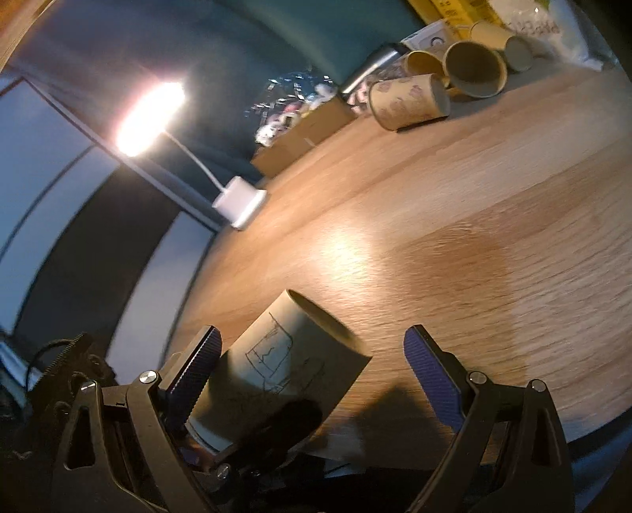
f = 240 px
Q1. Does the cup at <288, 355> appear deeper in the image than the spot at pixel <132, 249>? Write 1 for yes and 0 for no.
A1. 0

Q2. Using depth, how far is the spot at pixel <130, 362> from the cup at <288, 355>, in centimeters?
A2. I'd say 53.1 centimeters.

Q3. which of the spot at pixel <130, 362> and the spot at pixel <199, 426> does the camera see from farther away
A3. My answer is the spot at pixel <130, 362>.

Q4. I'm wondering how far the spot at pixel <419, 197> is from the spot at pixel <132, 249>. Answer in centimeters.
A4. They're about 60.1 centimeters apart.

